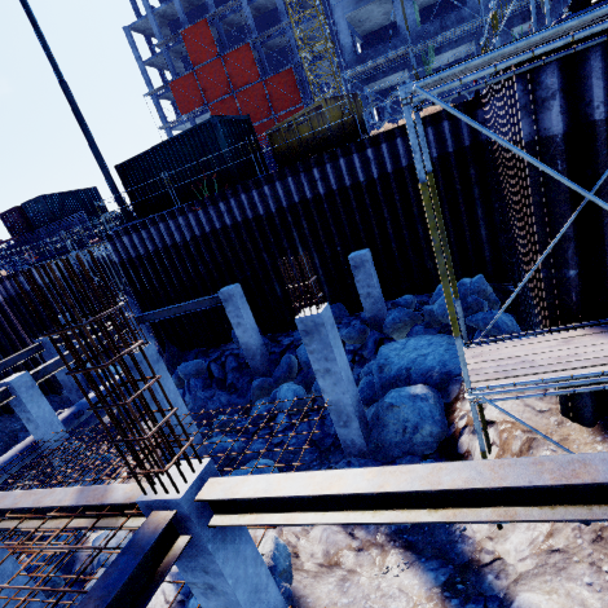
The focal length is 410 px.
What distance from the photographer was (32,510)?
17.9ft

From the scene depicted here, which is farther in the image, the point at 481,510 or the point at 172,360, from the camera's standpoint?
the point at 172,360

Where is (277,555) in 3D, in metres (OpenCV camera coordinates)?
(-0.42, 4.14, 6.47)

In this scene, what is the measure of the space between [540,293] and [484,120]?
25.6ft

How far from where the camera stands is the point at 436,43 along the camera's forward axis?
2590 centimetres

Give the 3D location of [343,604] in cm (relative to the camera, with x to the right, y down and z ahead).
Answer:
(64, 485, 622)

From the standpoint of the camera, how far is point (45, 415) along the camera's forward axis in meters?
13.1

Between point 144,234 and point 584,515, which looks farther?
point 144,234

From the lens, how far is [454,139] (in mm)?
13310

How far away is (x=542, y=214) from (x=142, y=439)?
6285mm

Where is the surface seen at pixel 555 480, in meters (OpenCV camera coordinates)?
(1.89, 1.33, 2.89)

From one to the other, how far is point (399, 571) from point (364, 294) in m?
8.32

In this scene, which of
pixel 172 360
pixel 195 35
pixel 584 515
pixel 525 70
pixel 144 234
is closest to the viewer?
pixel 584 515

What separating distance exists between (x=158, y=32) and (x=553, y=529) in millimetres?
65227

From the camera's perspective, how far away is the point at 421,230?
14486 millimetres

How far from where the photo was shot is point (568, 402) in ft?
23.2

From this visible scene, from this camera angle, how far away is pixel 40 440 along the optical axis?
508 inches

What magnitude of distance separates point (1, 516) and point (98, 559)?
5618 mm

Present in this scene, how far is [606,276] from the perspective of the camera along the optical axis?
19.9 ft

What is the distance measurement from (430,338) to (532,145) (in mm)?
5735

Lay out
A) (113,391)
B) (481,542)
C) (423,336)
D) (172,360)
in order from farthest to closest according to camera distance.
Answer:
(172,360), (423,336), (481,542), (113,391)

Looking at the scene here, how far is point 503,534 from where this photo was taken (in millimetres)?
6220

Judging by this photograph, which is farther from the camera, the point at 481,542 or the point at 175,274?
the point at 175,274
